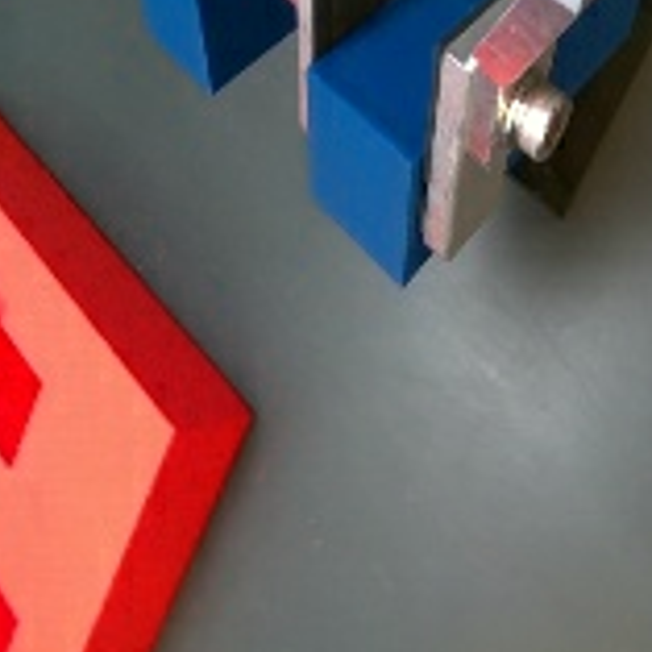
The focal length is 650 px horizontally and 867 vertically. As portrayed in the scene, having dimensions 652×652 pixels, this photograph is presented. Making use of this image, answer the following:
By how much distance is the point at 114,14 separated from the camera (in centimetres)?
32.4

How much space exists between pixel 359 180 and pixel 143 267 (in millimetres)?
190

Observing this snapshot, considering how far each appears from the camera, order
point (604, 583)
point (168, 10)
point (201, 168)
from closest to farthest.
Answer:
point (168, 10) < point (604, 583) < point (201, 168)

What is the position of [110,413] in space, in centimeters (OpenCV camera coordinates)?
(-8.1, 2.5, 25.0)

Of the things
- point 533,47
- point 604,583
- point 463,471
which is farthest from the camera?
point 463,471

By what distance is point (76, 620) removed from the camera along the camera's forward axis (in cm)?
25.8

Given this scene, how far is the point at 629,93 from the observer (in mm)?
213

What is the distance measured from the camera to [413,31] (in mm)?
154

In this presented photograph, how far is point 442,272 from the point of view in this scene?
0.802 ft

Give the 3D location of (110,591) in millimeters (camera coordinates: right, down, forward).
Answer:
(-81, 75, 252)

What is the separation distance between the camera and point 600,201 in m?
0.218

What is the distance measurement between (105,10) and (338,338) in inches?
7.12

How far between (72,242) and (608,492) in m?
0.237

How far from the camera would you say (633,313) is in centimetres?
21.3

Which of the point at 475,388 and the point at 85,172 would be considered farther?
the point at 85,172

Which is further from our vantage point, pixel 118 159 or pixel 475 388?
pixel 118 159

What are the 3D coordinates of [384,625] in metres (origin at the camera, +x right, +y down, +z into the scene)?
(0.023, 0.087, 0.255)

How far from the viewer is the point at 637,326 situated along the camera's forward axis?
213mm

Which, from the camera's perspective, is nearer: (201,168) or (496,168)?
(496,168)

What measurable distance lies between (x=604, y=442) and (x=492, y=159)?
0.414ft

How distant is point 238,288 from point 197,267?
0.079ft

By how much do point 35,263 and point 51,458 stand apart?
6.0cm

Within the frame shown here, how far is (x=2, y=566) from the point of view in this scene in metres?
0.279
